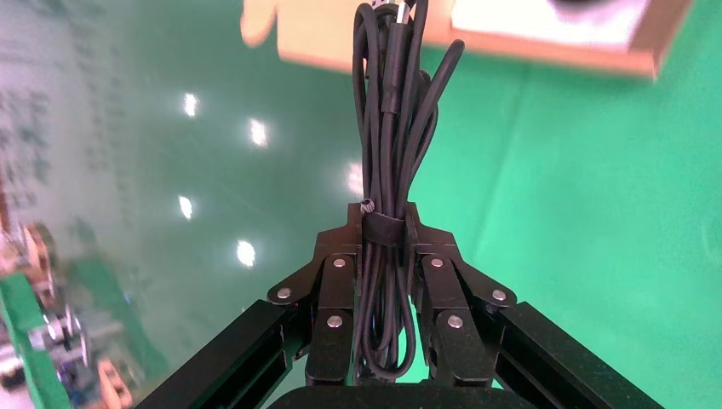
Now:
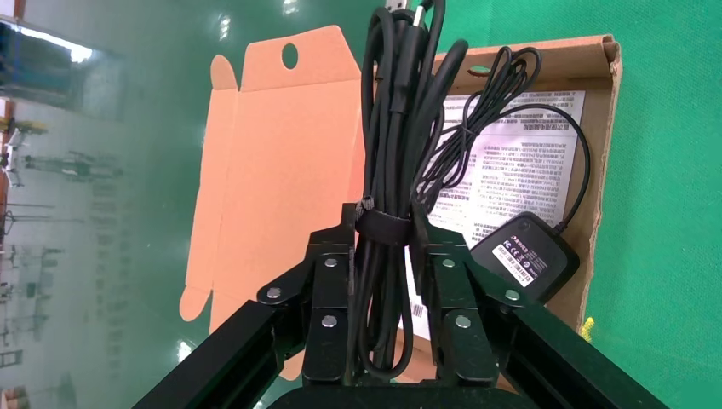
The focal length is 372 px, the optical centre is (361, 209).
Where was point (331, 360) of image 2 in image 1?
on the gripper
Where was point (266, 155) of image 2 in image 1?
out of view
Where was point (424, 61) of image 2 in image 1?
moved
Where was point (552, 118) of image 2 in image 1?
out of view
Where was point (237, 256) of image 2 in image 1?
out of view
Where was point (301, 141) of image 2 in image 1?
out of view
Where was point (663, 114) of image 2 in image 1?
out of view
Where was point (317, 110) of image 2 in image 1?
out of view
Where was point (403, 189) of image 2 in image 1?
moved
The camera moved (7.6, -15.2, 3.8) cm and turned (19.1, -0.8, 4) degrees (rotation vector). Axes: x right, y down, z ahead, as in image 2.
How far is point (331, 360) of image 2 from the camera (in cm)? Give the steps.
Match in image 1: it moves with the camera, so can't triangulate
Estimated depth ≈ 8.2 cm
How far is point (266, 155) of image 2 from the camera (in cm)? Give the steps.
Match in image 1: out of view, so can't triangulate
Estimated depth ≈ 37.2 cm
